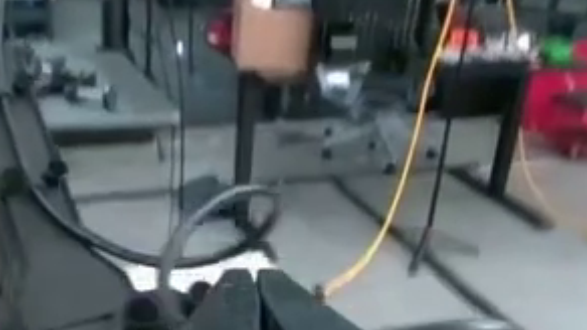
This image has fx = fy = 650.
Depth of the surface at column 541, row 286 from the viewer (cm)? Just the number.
270.5

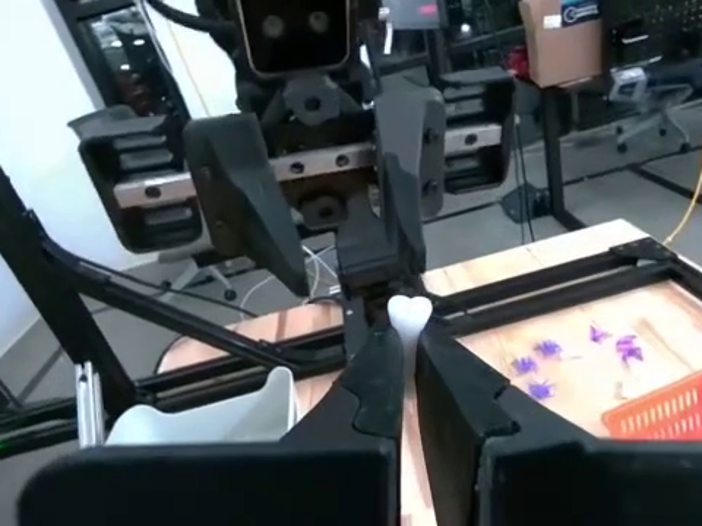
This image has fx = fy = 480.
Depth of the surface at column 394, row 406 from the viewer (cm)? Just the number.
6.7

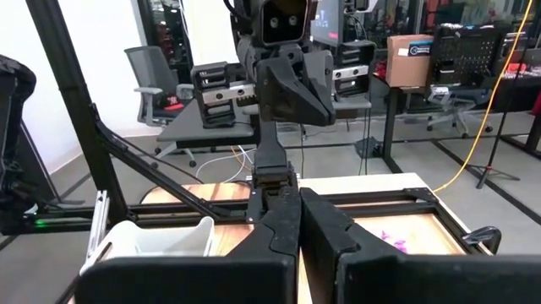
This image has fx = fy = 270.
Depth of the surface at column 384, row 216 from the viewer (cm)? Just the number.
62.3

